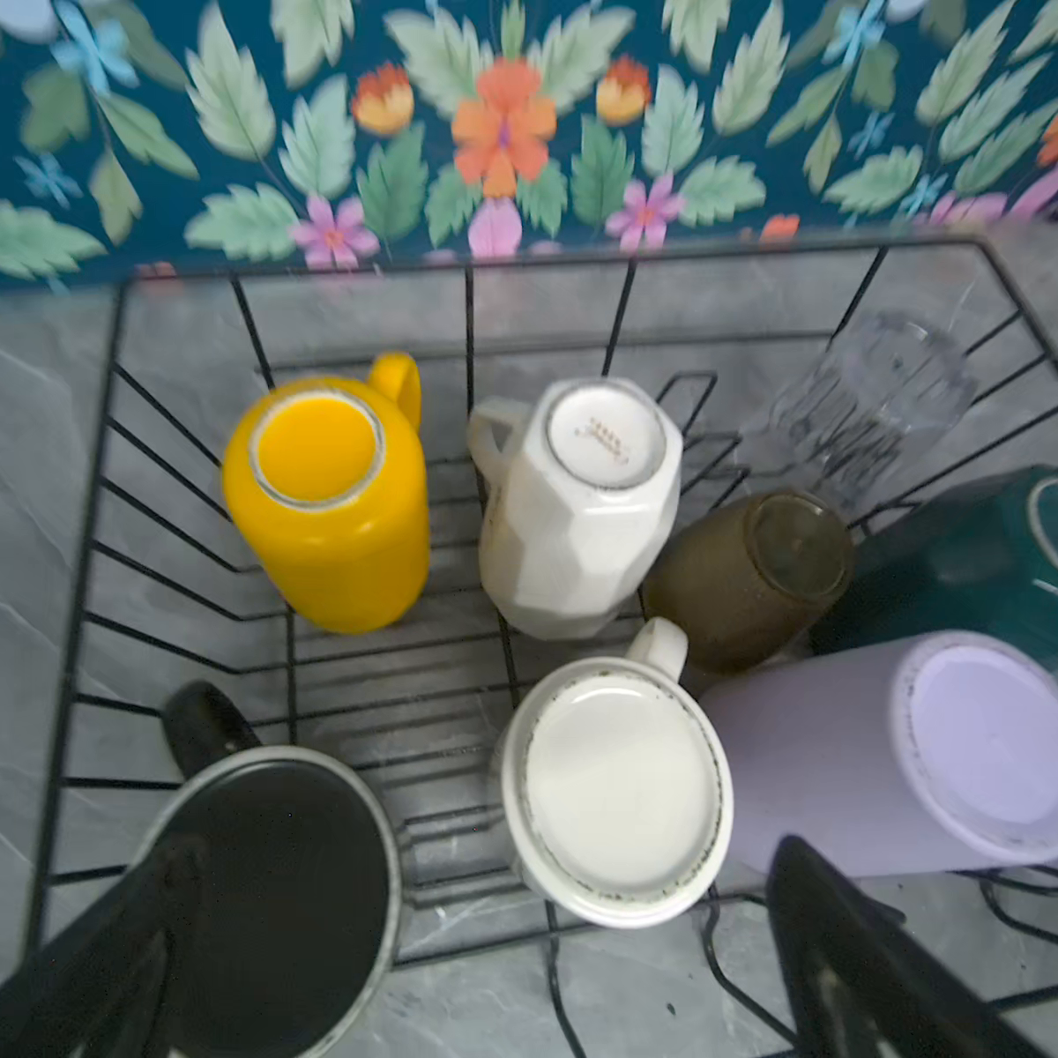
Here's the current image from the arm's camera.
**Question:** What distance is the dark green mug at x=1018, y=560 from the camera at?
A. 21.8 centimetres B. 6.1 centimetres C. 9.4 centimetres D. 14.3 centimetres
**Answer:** A. 21.8 centimetres

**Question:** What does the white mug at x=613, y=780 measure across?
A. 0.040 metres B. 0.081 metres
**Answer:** B. 0.081 metres

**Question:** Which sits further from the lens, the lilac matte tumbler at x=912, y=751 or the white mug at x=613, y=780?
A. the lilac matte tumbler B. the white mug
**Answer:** B. the white mug

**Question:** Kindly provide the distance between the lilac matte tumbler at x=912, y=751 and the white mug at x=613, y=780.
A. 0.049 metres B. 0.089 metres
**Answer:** B. 0.089 metres

